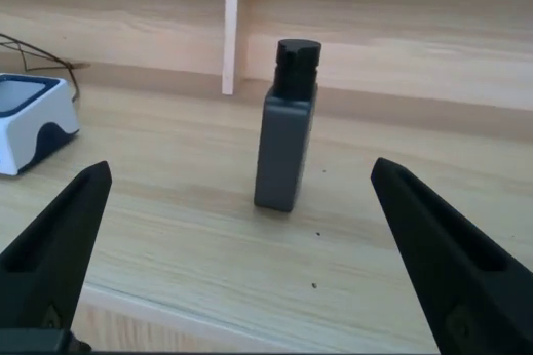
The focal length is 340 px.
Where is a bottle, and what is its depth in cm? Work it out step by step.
Pixel: (288, 129)
Edge pixels: (261, 119), (310, 128)
Size in pixels = sqrt((310 - 261)^2 + (128 - 119)^2) = 50 px
Real size ≈ 3.5 cm
Distance from the camera = focal length * real size / size in pixels = 340 * 3.5 / 50 = 23.8 cm
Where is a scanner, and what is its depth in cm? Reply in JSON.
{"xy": [0, 137], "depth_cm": 29.8}
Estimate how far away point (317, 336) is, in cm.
19.3
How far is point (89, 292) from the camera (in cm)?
22.3
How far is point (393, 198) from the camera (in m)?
0.11
